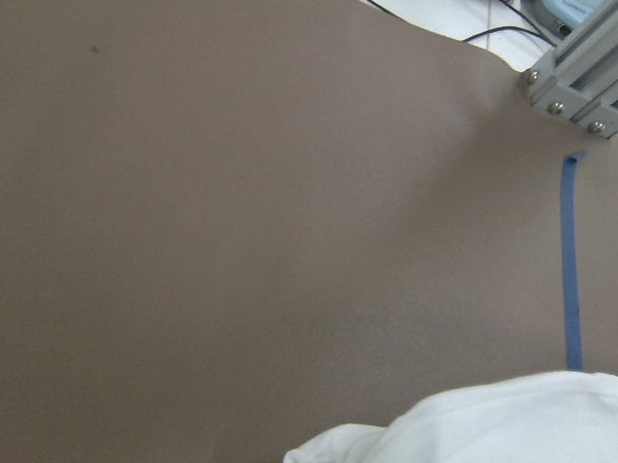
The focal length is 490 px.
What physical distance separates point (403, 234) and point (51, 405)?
0.171 m

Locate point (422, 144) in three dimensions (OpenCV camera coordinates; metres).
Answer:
(0.065, -0.050, 0.284)

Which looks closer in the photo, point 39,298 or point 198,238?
point 39,298

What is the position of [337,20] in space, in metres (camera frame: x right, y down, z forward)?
(0.018, -0.131, 0.307)

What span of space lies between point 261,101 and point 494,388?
0.598ft

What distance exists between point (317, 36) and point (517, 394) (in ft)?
0.733

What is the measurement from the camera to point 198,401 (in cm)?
18.9

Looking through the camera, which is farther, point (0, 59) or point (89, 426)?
point (0, 59)

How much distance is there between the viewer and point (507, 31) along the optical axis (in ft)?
1.765

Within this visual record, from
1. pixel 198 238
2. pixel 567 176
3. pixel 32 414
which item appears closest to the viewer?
pixel 32 414

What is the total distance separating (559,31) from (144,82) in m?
0.506

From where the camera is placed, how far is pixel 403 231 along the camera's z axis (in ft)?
0.832

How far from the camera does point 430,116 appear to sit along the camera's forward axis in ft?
0.973

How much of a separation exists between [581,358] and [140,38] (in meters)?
0.281

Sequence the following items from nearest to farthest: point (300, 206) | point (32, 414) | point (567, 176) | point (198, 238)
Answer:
1. point (32, 414)
2. point (198, 238)
3. point (300, 206)
4. point (567, 176)

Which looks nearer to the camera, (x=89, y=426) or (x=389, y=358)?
(x=89, y=426)

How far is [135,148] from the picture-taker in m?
0.226

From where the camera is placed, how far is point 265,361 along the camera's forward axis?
0.203 m

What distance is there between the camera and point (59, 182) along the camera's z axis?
20.8 centimetres

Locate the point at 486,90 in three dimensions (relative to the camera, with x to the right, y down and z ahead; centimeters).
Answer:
(11.6, -9.2, 32.2)

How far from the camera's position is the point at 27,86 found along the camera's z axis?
0.222 metres

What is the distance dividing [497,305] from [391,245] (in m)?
0.064

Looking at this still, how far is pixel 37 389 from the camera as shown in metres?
0.174
